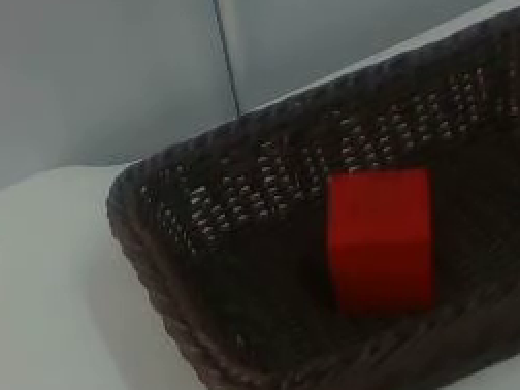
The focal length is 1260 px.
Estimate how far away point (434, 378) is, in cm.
60.0
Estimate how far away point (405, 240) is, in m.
0.594
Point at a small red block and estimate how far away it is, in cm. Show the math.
Location: (380, 228)
Endpoints: (377, 171), (383, 313)
Size in pixels = √((383 - 377)² + (313 - 171)²) = 142 px
Physical size ≈ 7.0 cm
Depth = focal length × physical size / size in pixels = 1260 × 7.0 / 142 = 62.1 cm
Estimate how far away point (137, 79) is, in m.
0.783
